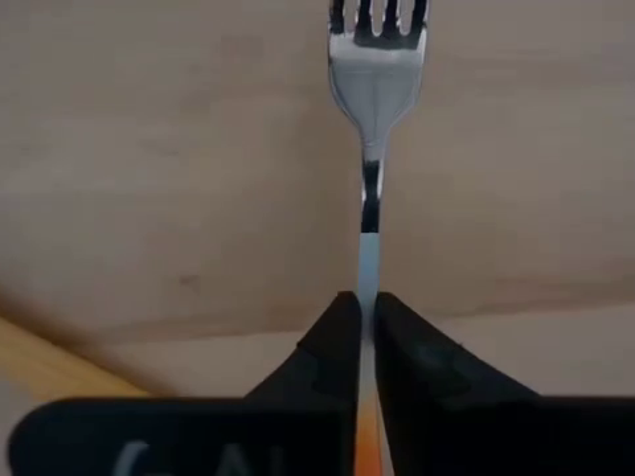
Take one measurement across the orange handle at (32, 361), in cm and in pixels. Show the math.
Actual span ≈ 1.5 cm
Opposite edges: (20, 386), (44, 339)
Span in pixels = √((44 - 20)² + (386 - 339)²) = 53 px
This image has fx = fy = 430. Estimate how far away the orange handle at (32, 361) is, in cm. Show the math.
Depth = focal length · actual span / span in pixels = 430 · 1.5 / 53 = 12.2 cm
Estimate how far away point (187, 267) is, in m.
0.121
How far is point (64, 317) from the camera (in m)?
0.122
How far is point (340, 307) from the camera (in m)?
0.094
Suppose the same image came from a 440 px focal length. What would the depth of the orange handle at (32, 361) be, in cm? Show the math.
Depth = focal length · actual span / span in pixels = 440 · 1.5 / 53 = 12.5 cm
